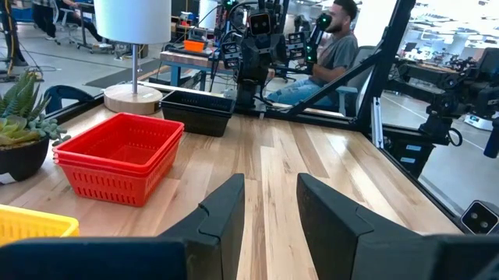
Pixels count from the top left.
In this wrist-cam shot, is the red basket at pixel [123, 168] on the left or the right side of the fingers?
left
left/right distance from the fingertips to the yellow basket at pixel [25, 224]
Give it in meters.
0.191 m left
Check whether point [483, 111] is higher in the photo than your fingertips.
yes
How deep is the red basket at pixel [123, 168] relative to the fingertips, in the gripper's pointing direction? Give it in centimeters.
16.9 cm
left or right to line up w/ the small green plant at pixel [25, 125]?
left
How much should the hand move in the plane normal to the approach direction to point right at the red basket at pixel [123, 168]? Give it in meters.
0.160 m left, 0.074 m down
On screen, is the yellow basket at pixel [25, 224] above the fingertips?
no
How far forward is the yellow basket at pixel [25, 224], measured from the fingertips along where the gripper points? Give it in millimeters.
68 mm
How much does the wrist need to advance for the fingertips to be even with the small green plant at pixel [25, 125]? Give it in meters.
0.211 m
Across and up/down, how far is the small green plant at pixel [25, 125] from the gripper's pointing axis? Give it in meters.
0.301 m left, 0.034 m down
